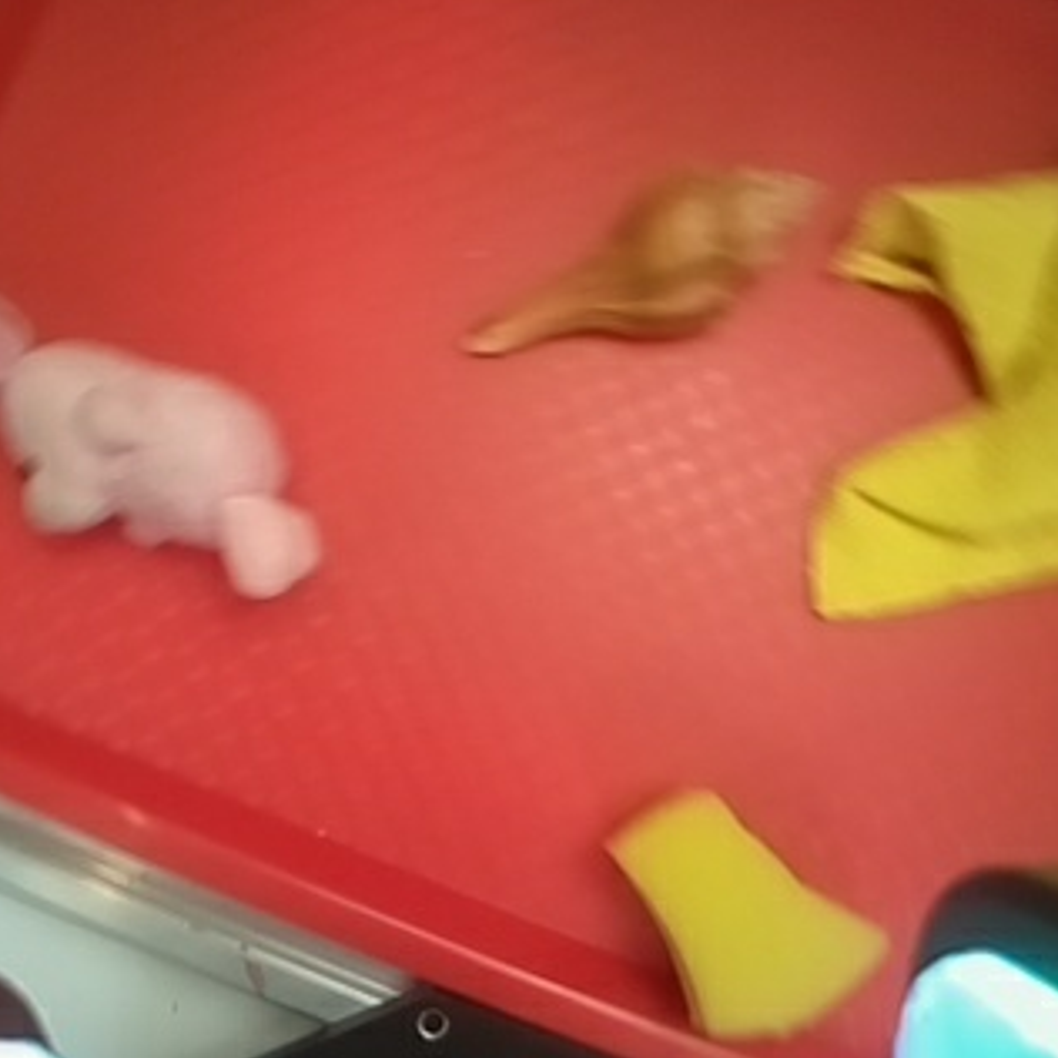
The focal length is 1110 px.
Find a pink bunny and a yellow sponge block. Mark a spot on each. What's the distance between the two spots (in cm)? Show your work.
Pink bunny: at (138, 443), depth ≈ 22.6 cm
Yellow sponge block: at (771, 955), depth ≈ 23.2 cm
Difference in the image plane ≈ 17.0 cm
Depth difference = 23.2 - 22.6 = 0.6 cm
Distance = sqrt(difference in the image plane^2 + depth difference^2) = sqrt(17.0^2 + 0.6^2) = 17.0 cm
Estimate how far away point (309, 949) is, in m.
0.259
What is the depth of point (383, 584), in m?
0.264
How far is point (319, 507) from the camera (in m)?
0.264
